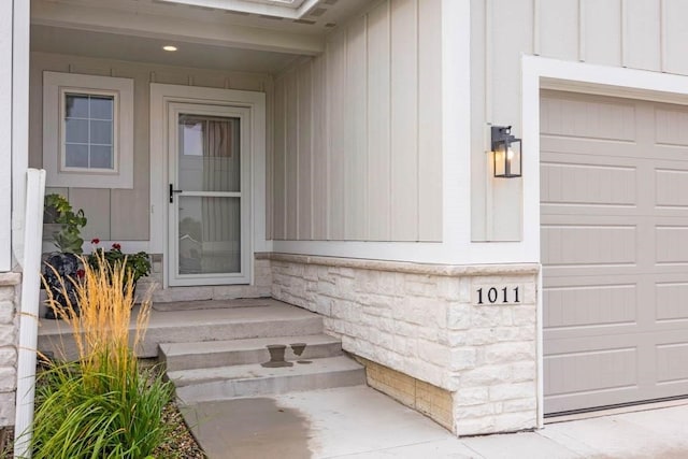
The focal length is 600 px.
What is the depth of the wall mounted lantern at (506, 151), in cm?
366.2
